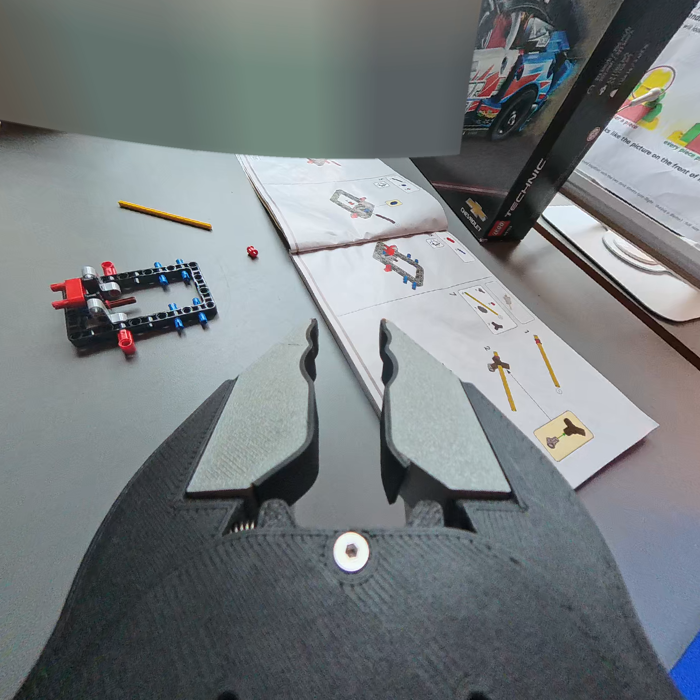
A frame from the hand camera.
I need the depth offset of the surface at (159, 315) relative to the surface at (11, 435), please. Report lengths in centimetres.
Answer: 5.0 cm
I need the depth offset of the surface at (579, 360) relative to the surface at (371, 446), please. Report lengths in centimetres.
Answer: 7.1 cm
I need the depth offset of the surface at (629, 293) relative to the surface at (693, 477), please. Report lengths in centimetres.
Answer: 13.1 cm
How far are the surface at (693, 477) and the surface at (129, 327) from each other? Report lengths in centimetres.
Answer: 41.1 cm
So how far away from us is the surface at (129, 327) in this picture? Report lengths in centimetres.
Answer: 19.6 cm
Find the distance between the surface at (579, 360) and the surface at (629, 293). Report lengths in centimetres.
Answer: 17.2 cm
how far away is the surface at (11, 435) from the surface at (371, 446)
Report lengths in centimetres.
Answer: 19.7 cm
